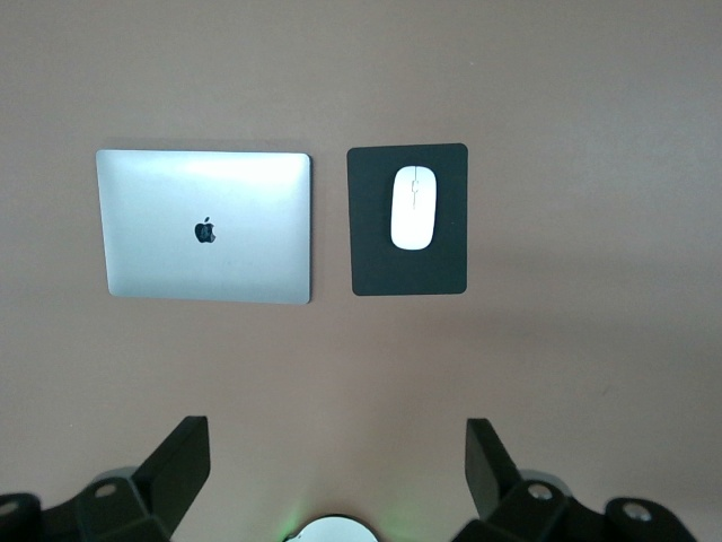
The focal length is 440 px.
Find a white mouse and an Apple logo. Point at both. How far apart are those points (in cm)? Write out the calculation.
White mouse: pixel (414, 183), depth ≈ 58.9 cm
Apple logo: pixel (204, 230), depth ≈ 61.9 cm
Gap in the image plane ≈ 30.0 cm
Depth gap = 61.9 − 58.9 = 3.0 cm
Straight-line distance = √(gap in the image plane² + depth gap²) = √(30.0² + 3.0²) = 30.1 cm
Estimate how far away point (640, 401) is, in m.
0.652
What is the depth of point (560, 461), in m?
0.677
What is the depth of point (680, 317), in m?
0.624
